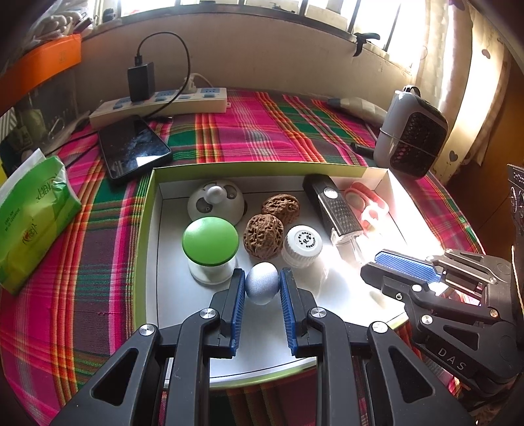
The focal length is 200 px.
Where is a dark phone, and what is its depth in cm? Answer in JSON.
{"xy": [134, 147], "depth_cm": 19.0}
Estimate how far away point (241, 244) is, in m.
0.148
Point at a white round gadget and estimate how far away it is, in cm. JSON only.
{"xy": [216, 203], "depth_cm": 14.3}
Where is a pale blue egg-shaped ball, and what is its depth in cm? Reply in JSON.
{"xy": [262, 283], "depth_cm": 10.6}
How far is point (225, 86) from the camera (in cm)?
38.4
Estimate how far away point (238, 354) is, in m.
0.102
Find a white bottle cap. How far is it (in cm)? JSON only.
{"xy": [303, 244], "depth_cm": 13.4}
